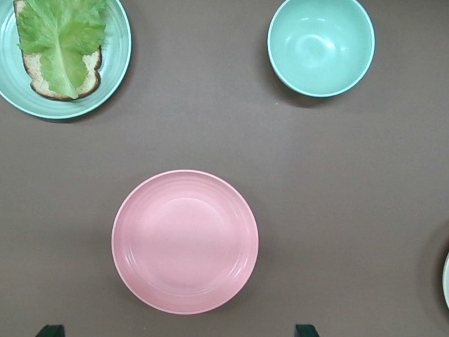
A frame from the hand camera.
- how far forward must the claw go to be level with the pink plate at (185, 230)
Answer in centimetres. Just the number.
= 38.0
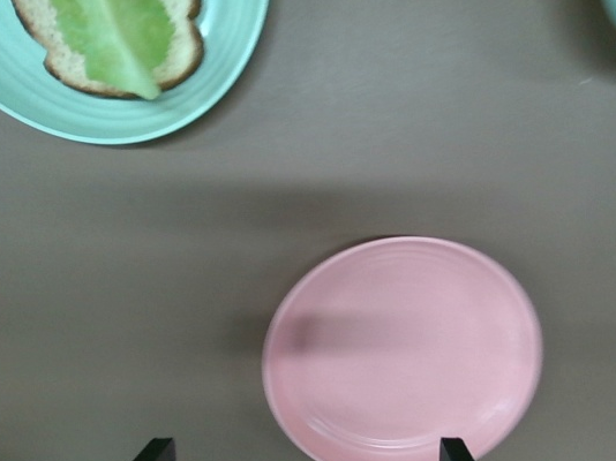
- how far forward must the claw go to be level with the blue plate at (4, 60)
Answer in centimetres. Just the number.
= 10.9
